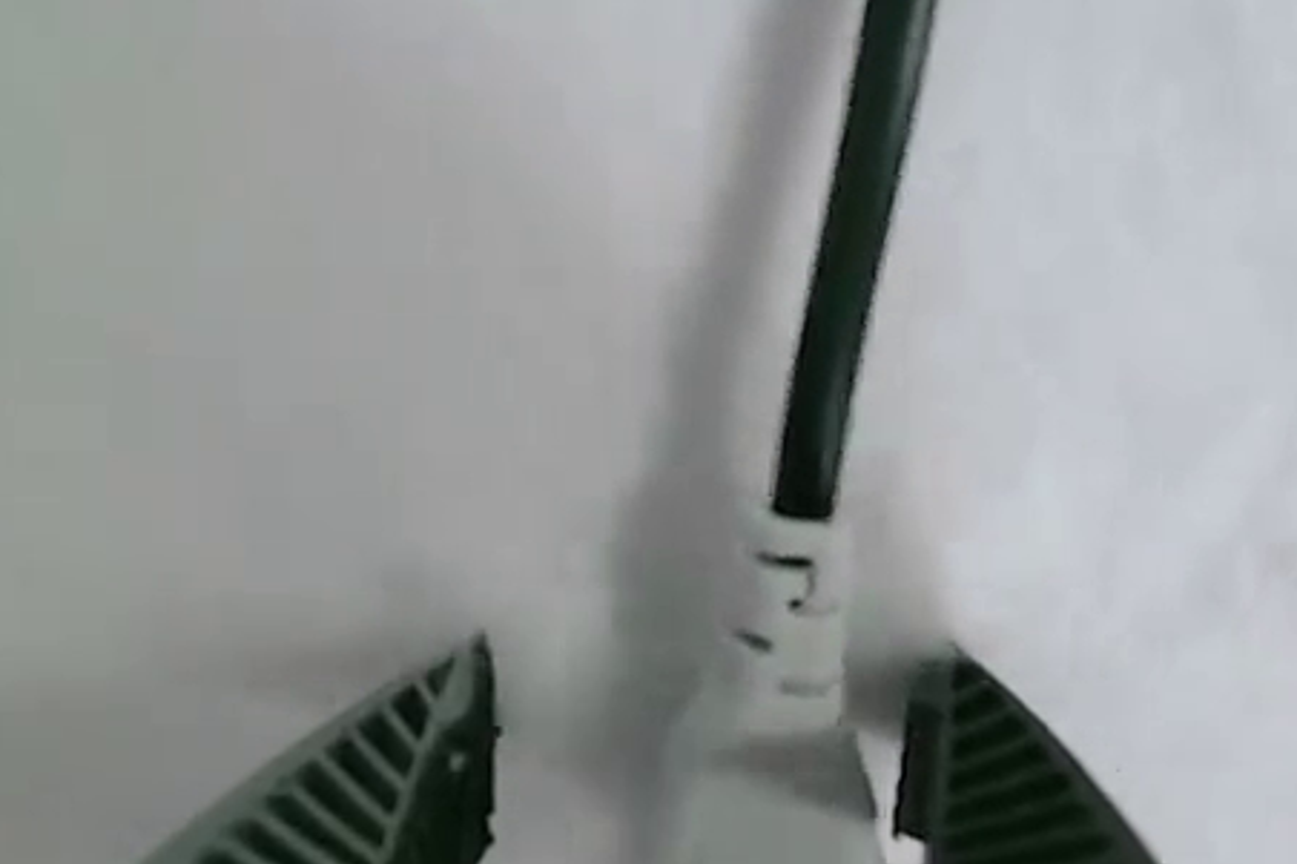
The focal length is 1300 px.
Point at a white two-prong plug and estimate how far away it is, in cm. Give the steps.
Pixel: (773, 851)
Endpoints: (666, 762), (864, 770)
Apparent size = sqrt((864 - 666)**2 + (770 - 762)**2) = 198 px
Real size ~ 1.9 cm
Depth = focal length * real size / apparent size = 1300 * 1.9 / 198 = 12.5 cm
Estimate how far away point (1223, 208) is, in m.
0.114
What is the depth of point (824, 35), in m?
0.113
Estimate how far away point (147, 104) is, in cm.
11.6
